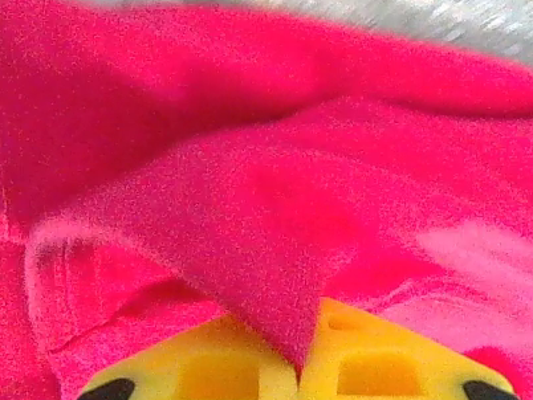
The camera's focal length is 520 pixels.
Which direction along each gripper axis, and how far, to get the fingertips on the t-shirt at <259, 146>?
Left 0.8 cm, then up 2.0 cm, then forward 3.2 cm
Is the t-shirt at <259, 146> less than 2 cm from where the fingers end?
No
